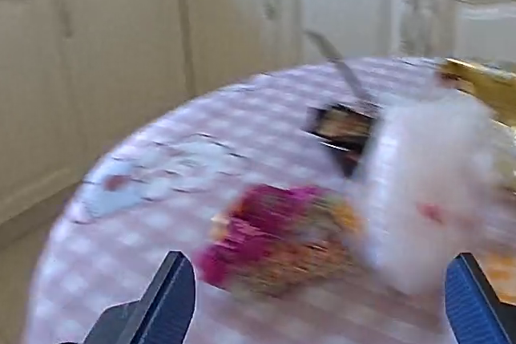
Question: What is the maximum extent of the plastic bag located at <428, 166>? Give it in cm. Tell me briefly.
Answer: Maybe 10 centimeters.

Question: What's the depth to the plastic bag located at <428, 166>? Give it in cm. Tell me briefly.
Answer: About 25 centimeters.

